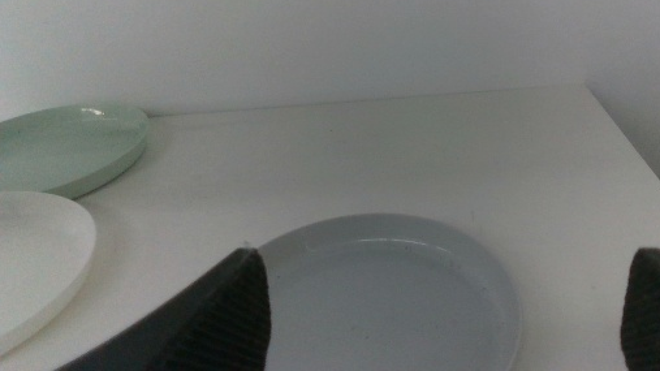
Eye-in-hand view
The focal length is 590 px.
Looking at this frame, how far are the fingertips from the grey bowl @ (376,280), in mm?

approx 271 millimeters

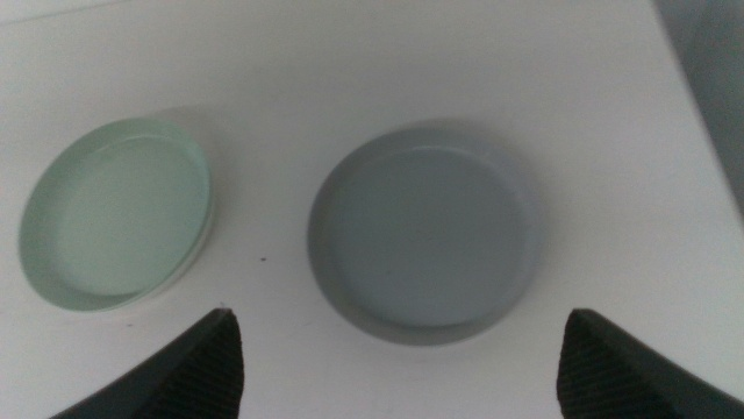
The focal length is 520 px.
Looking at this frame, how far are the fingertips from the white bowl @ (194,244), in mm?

approx 364 millimeters

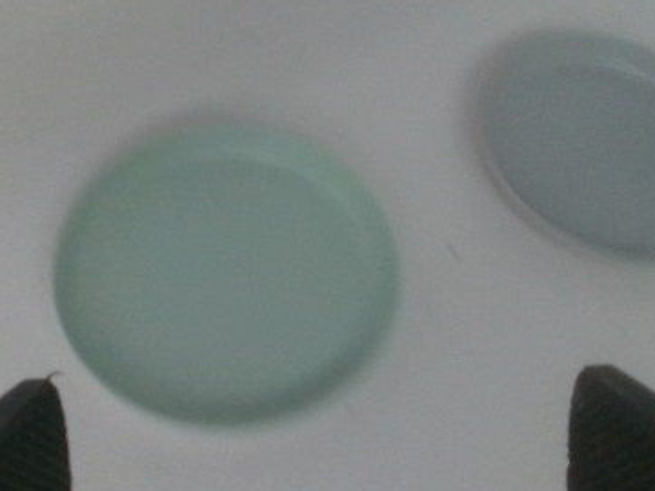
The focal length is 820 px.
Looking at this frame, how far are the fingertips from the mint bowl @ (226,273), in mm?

approx 362 millimeters

